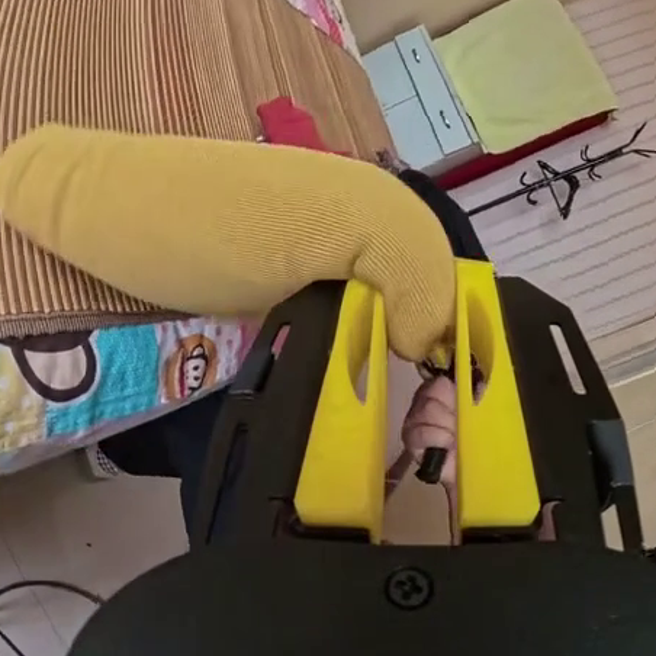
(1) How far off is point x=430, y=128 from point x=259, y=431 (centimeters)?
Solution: 237.4 centimetres
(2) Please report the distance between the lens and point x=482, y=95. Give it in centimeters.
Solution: 204.4 centimetres
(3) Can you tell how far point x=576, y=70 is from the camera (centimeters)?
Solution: 176.5 centimetres
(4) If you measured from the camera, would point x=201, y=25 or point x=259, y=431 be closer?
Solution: point x=259, y=431
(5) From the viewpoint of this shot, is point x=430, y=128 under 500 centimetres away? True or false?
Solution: true
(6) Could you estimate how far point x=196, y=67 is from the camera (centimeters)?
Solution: 48.7 centimetres
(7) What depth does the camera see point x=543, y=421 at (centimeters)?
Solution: 7.2 centimetres
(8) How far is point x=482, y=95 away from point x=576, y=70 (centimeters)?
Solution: 61.1 centimetres
